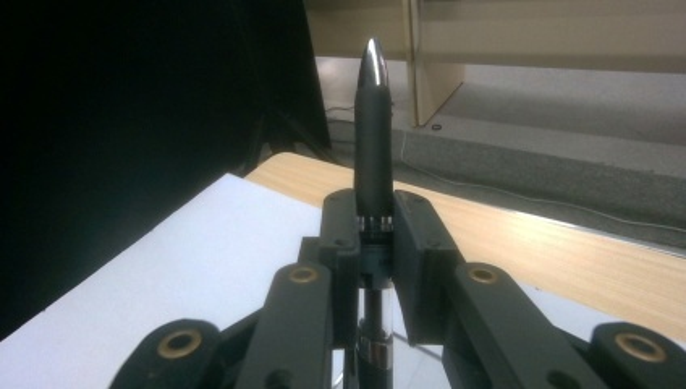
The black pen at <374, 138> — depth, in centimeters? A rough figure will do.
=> Around 9 cm.
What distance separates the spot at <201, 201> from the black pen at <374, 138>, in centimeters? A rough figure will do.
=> Around 41 cm.
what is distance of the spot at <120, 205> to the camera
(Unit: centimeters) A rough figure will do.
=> Its depth is about 103 cm.
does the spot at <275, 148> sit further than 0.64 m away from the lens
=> yes
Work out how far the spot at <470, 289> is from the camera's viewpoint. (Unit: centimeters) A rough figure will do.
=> I'd estimate 6 cm.
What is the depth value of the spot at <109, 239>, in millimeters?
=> Approximately 1023 mm.
